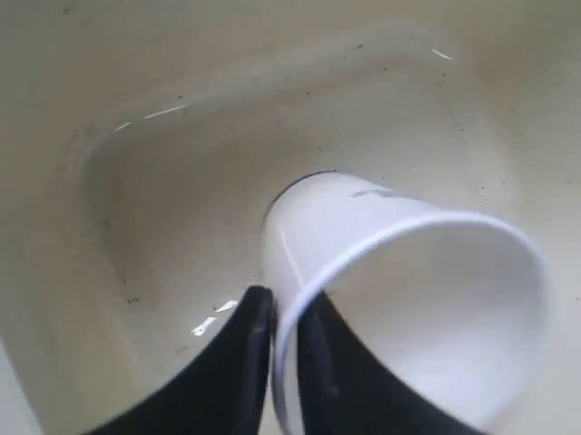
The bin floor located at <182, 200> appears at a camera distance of 21.3 centimeters.
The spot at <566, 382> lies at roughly 25.7 centimeters from the camera.
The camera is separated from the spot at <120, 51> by 20.7 centimeters.
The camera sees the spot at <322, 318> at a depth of 9.6 centimeters.
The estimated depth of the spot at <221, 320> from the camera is 21.6 centimeters.
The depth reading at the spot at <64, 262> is 19.9 centimeters.
